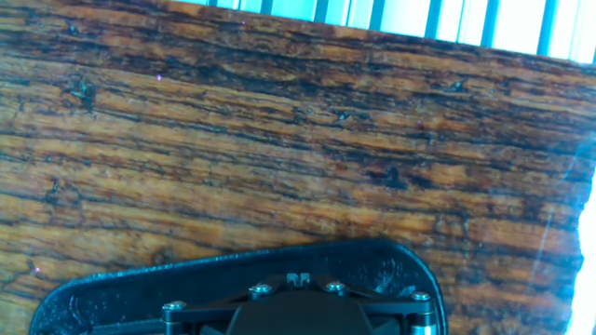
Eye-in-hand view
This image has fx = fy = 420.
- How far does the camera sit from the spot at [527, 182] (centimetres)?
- 30.0 cm
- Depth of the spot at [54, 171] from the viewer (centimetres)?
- 31.5 cm
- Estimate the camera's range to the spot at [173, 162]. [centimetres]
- 31.1 cm
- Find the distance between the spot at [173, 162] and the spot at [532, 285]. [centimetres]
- 27.4 cm
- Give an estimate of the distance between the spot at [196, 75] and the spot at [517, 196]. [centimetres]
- 24.7 cm
